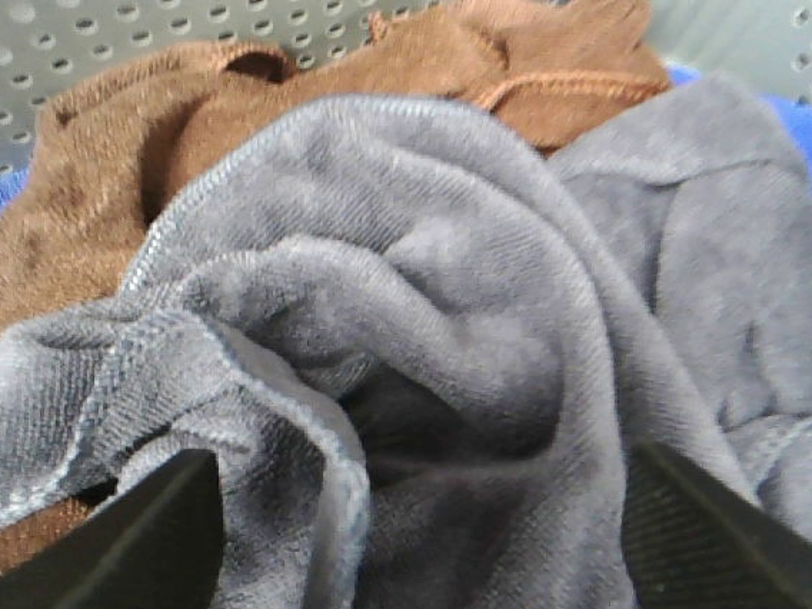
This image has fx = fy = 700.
Operator: The crumpled towel located at (439, 359) within 0.03 m of the fingers' ends? Reply YES or NO.
Robot: NO.
